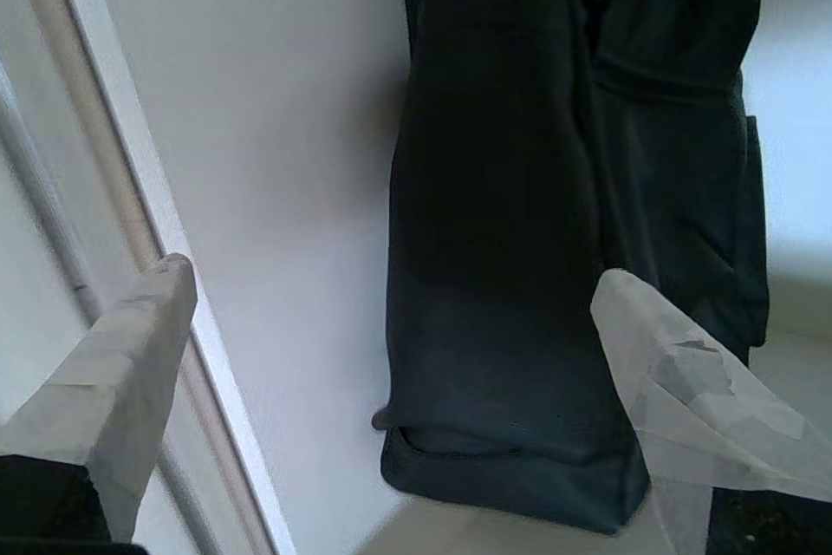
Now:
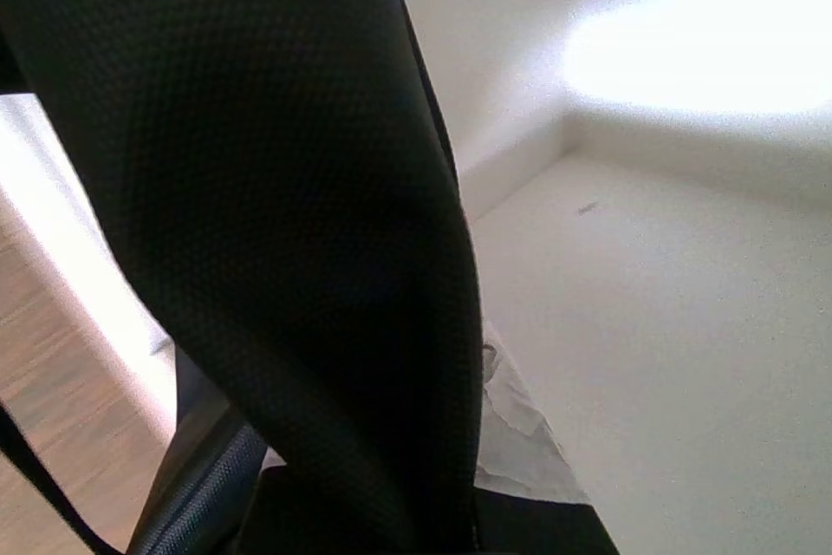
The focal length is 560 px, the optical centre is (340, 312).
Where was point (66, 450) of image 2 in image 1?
out of view
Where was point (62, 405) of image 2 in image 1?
out of view
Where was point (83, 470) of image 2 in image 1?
out of view
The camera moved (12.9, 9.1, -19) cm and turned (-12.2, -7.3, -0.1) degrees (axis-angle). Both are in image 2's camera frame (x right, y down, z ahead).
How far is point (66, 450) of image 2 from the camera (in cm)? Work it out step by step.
In image 1: out of view, so can't triangulate
Estimated depth ≈ 53.5 cm
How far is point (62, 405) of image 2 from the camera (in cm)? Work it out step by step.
In image 1: out of view, so can't triangulate
Estimated depth ≈ 51.2 cm
